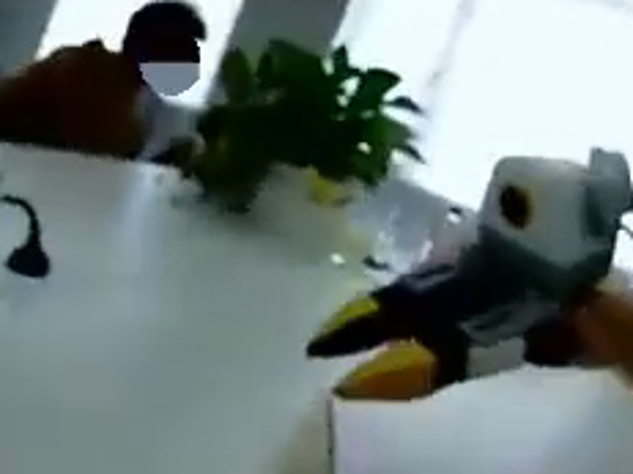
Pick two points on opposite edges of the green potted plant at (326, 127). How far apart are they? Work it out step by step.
True size ~ 39.9 cm
Endpoints: (198, 127), (412, 127)
Size in pixels = 412 - 198 = 214 px
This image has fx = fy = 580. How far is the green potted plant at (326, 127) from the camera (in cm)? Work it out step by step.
Distance from the camera = focal length * true size / size in pixels = 580 * 39.9 / 214 = 108.1 cm
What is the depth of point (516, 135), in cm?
240.8
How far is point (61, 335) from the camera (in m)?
0.356
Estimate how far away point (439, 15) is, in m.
2.514
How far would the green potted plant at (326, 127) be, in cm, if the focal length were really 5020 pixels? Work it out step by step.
Distance from the camera = focal length * true size / size in pixels = 5020 * 39.9 / 214 = 936.0 cm
